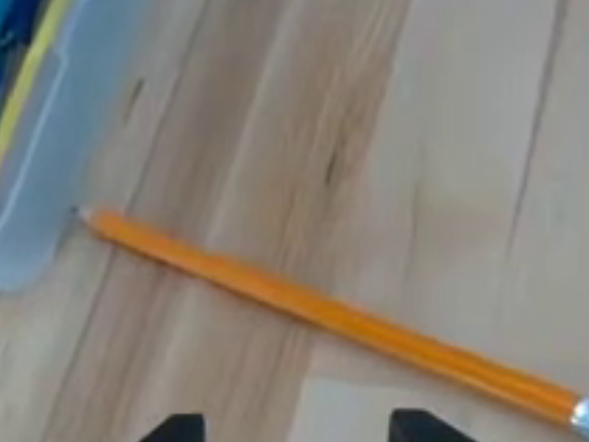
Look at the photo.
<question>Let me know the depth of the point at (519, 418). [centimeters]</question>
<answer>19.9cm.</answer>
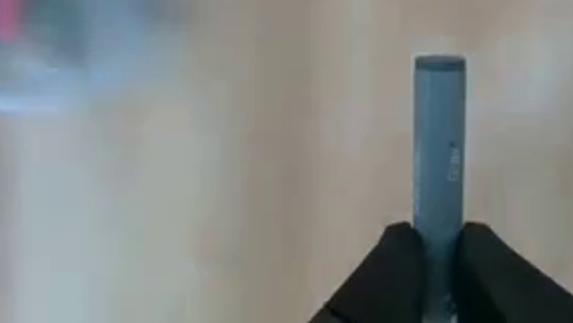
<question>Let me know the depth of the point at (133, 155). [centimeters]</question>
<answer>21.0cm.</answer>
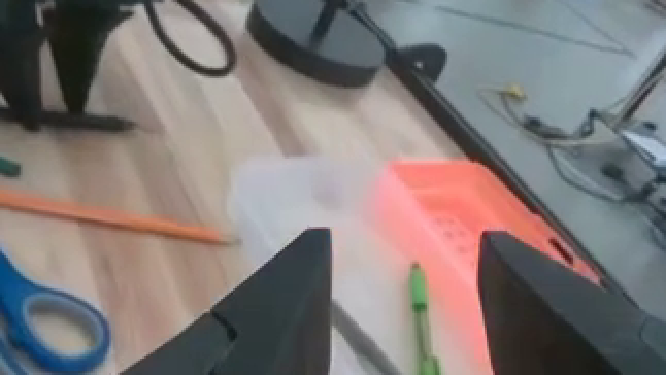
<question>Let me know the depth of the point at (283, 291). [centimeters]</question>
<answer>8.2cm.</answer>
